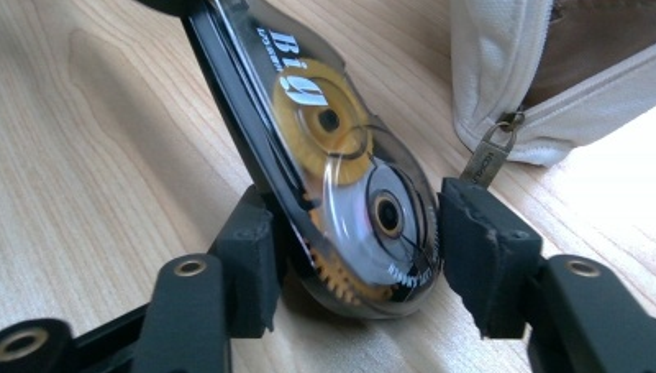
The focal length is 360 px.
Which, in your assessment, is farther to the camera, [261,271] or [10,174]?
[10,174]

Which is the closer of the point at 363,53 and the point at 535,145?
the point at 535,145

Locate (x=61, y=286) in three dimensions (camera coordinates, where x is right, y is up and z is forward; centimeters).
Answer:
(-7.4, -2.8, 9.9)

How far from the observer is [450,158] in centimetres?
13.3

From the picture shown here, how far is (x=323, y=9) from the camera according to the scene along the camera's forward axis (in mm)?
177

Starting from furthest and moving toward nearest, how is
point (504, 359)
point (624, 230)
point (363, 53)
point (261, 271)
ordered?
point (363, 53), point (624, 230), point (504, 359), point (261, 271)

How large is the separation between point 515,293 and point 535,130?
0.069 m

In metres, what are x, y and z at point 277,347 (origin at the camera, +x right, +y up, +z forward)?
(-0.013, -0.043, 0.095)

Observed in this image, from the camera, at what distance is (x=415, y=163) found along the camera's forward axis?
90 mm

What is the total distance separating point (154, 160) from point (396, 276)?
9.2 centimetres

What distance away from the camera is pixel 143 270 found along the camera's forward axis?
10.3 cm

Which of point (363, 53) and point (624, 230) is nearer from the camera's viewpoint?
point (624, 230)

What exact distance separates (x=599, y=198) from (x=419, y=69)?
0.086 meters

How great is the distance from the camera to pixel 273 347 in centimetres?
9.5

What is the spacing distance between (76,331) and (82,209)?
0.037m

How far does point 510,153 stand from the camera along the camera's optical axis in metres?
0.125

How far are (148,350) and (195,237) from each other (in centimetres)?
6.5

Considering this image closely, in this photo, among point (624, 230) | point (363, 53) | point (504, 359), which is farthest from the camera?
point (363, 53)

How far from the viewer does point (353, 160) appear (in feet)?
0.254

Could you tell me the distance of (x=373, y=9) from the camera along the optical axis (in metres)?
0.179

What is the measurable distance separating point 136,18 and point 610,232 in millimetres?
210

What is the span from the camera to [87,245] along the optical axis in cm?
10.6

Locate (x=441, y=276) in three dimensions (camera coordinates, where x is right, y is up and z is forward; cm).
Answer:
(3.3, -2.6, 10.4)
